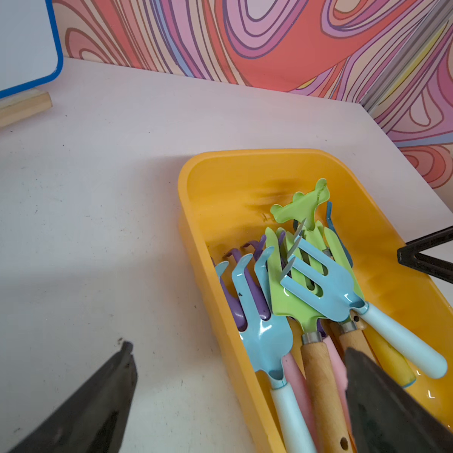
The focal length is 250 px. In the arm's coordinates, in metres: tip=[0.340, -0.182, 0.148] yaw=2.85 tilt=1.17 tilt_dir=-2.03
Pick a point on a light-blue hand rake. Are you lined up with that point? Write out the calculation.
Light-blue hand rake: pixel (325, 282)
Going straight down, the gripper lands at: (171, 401)
Error right in the image ≈ 0.135 m
Error up in the image ≈ 0.097 m
Image right, in the arm's axes = (cos(yaw), sin(yaw)) = (cos(2.85), sin(2.85)) = (-0.958, 0.287)
Image up, in the arm's axes = (-sin(yaw), cos(yaw)) = (-0.287, -0.958)
Move = error right × image right + error up × image up = 0.135 × (-0.958, 0.287) + 0.097 × (-0.287, -0.958) = (-0.157, -0.054) m
New position = tip + move = (0.340, -0.182) + (-0.157, -0.054) = (0.183, -0.236) m
Length of the move = √((-0.157)² + (-0.054)²) = 0.166 m
Lined up (within 0.02 m)? 0.166 ≥ 0.02, so no
